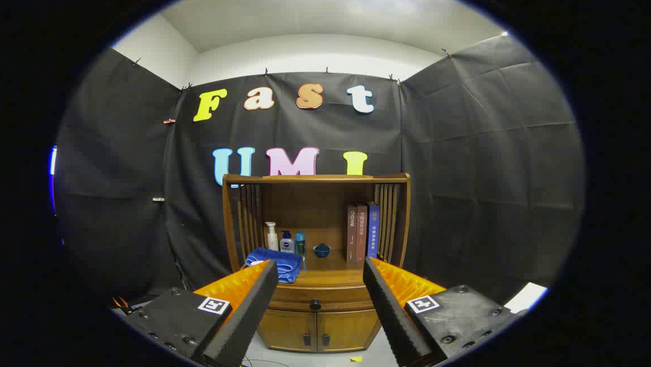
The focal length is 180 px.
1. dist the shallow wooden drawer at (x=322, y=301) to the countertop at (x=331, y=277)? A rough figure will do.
Roughly 11 cm
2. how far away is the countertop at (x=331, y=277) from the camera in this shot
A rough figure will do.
Roughly 55 cm
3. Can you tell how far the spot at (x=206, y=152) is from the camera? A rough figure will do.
Roughly 111 cm
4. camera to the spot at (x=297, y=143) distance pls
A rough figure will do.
Roughly 114 cm
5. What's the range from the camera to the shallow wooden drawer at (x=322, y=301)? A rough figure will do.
Roughly 47 cm
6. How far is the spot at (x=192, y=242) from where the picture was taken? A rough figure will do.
Roughly 108 cm
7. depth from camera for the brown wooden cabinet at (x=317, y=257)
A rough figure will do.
Roughly 73 cm
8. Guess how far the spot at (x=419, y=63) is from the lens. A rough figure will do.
Roughly 127 cm
